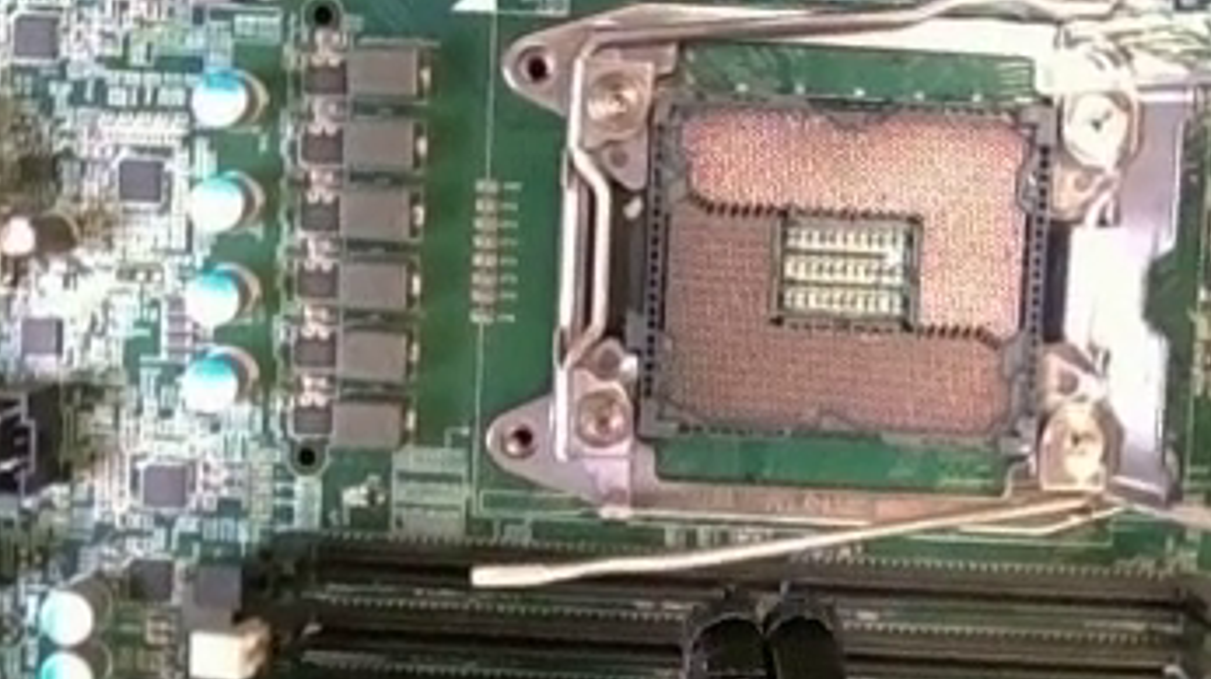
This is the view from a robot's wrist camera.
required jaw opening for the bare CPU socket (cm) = 5.8
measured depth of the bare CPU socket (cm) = 20.7
